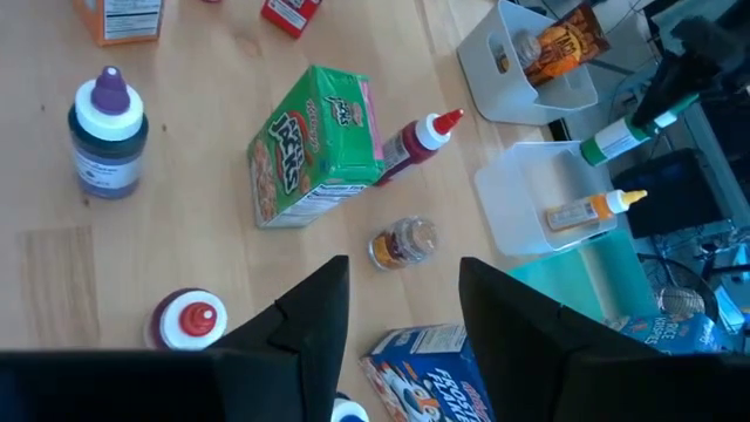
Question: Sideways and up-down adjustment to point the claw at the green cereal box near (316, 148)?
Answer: Roughly 4.4 centimetres to the left and 1.0 centimetres up.

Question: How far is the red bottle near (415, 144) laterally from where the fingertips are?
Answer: Best guess: 2.4 centimetres to the right.

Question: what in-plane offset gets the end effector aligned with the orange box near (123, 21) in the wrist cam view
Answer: That's 18.7 centimetres to the left and 8.5 centimetres up.

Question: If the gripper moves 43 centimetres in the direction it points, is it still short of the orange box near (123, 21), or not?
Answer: No

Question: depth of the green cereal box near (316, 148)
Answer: I'd estimate 22.5 centimetres.

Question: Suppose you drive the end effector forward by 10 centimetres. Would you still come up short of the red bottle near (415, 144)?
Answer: Yes

